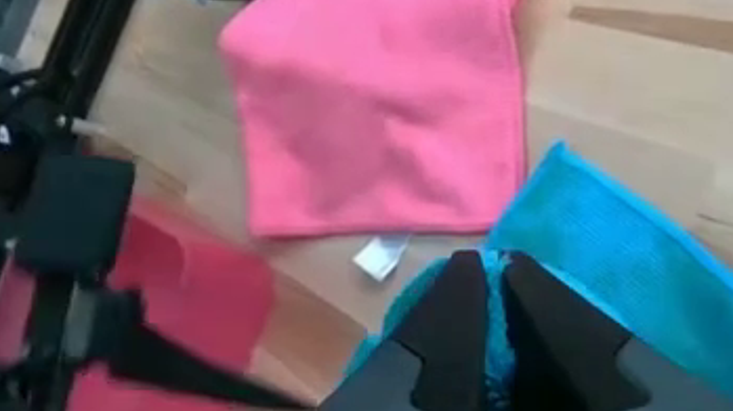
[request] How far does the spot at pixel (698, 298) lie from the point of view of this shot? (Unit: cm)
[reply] 24.4 cm
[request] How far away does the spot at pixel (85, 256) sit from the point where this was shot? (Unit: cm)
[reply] 22.5 cm
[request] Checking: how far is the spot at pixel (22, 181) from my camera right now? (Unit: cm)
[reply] 57.2 cm
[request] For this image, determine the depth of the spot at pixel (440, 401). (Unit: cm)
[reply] 6.2 cm
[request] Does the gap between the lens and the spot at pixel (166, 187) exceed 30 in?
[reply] no
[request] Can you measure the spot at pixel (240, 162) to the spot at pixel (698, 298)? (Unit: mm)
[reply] 298 mm
